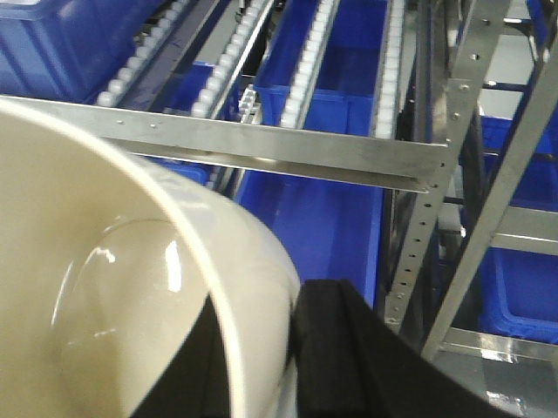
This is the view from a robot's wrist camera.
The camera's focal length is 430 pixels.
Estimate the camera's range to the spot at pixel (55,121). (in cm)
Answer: 9.3
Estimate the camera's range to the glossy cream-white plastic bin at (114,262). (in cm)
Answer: 16.8
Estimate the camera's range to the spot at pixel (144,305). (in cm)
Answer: 16.5
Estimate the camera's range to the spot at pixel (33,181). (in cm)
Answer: 12.8
